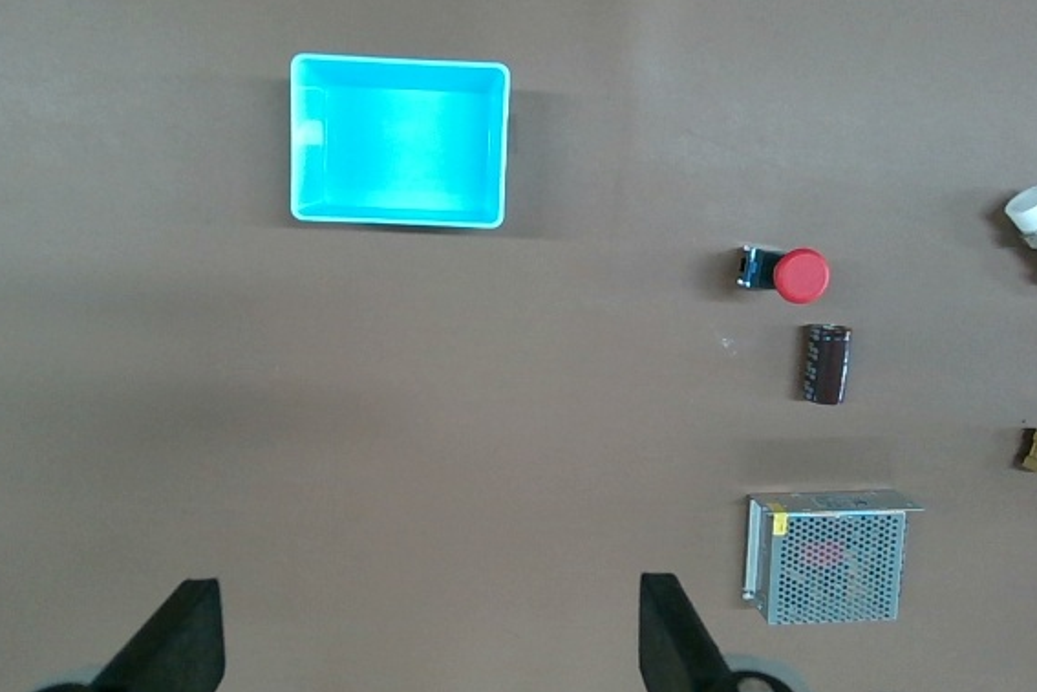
Could a parallel gripper set to 2 cm close around the red button? Yes or no?
no

